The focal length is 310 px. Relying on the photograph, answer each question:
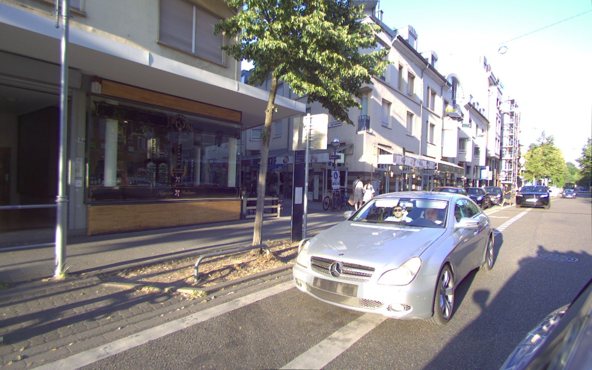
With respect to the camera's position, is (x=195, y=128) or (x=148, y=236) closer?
(x=148, y=236)

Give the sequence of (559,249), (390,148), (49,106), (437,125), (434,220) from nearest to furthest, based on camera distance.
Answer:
(434,220) → (559,249) → (49,106) → (390,148) → (437,125)

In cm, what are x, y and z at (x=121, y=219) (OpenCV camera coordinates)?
(-430, 91, 769)

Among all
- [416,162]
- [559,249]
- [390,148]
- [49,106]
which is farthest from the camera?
[416,162]

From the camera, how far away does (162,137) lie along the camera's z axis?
59.1ft

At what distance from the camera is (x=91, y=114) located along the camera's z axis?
721 centimetres

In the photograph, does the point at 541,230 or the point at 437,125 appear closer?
the point at 541,230

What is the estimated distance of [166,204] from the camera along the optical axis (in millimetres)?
8563

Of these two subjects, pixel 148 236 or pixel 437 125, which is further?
pixel 437 125

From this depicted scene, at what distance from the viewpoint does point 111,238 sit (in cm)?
705

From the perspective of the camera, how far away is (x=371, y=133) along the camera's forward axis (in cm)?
1768

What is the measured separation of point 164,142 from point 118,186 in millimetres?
9233

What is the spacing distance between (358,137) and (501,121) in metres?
40.3

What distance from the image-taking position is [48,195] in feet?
28.5

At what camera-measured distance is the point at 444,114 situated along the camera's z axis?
27957mm

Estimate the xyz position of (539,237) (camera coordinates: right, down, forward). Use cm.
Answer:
(700, 152, 865)

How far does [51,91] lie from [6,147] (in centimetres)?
595

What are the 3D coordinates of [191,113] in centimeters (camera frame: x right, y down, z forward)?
(-297, -192, 906)

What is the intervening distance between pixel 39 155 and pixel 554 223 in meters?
18.0

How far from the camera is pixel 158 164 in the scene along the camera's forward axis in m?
17.2

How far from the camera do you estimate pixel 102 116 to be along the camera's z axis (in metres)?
7.35

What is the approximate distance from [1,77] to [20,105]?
11.6 feet

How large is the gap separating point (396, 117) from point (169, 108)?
51.2 feet
